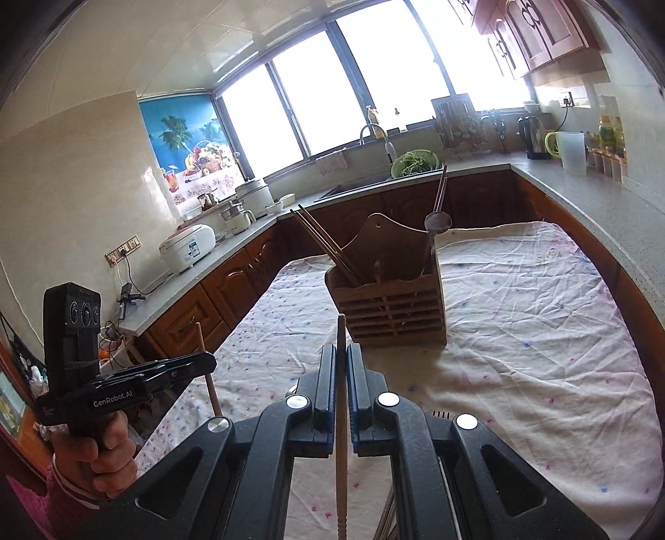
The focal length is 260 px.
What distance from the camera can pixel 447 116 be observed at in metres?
1.19

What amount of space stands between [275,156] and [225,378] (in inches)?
87.66

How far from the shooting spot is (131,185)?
1165mm

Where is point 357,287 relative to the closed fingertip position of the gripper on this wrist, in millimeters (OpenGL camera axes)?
(24, 33, -205)

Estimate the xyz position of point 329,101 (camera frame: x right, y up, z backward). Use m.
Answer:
(-0.071, 1.504, -1.698)

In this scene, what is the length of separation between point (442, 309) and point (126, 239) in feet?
5.54

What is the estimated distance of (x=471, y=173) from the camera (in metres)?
1.03

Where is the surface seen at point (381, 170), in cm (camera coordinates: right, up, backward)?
(31.3, 82.2, -168.9)

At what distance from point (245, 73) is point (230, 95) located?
0.31 m

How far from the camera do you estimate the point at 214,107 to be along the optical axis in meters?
1.88

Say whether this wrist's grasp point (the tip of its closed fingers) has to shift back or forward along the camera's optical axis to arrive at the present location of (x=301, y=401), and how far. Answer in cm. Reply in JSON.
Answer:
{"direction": "back", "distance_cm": 5.3}

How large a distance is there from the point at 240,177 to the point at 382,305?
2396mm

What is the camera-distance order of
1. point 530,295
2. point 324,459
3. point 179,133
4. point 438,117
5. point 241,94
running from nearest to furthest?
point 324,459 < point 530,295 < point 438,117 < point 179,133 < point 241,94

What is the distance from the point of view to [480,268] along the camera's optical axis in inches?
17.59

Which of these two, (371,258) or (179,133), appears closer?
(371,258)

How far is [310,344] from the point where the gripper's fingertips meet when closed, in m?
0.33

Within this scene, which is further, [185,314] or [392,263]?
[185,314]

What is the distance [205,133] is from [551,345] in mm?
2624

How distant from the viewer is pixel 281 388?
37.3 centimetres

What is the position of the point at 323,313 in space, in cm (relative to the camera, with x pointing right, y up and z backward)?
(-2.9, -5.7, -52.0)

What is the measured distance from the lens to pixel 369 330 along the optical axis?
0.36 m

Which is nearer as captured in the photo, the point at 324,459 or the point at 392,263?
the point at 324,459

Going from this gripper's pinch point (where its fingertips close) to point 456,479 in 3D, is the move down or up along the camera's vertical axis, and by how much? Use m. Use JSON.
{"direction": "down", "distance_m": 0.016}

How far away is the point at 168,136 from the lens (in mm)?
1477

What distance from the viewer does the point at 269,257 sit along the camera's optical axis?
5.020ft

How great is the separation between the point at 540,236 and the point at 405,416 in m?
0.58

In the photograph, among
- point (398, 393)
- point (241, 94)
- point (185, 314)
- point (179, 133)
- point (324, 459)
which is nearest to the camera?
point (324, 459)
